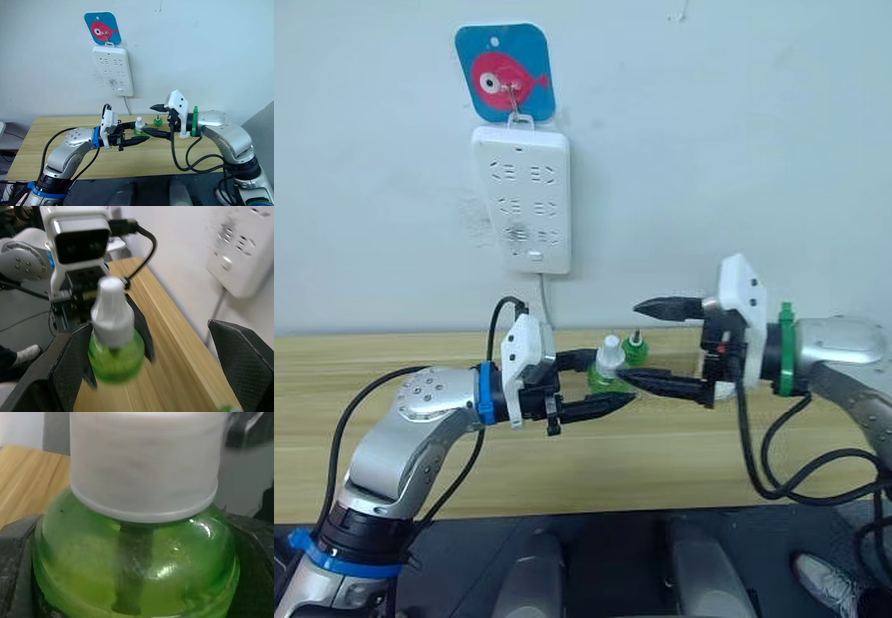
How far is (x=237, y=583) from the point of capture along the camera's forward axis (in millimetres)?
77

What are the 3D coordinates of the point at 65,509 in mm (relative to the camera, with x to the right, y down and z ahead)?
(-14, -1, 72)

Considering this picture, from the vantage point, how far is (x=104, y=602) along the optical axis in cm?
6.7

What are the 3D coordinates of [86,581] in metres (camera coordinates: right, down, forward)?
(-0.009, 0.012, 0.067)

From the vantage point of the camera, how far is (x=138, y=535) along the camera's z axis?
0.220 ft

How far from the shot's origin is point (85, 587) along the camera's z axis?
0.220 ft

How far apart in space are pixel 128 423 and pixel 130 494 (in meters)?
0.012

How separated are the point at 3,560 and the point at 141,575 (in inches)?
0.99

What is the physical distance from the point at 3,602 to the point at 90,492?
0.023m

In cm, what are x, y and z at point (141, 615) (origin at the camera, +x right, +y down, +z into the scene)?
(0.1, 1.7, 6.7)

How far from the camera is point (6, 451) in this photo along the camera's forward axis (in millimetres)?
514

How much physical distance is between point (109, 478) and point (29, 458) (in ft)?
1.568

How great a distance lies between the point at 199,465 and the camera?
0.204 feet

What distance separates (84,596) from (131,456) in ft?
0.084

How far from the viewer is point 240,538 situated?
0.079 metres

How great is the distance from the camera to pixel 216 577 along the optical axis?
0.072 metres

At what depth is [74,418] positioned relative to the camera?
62mm
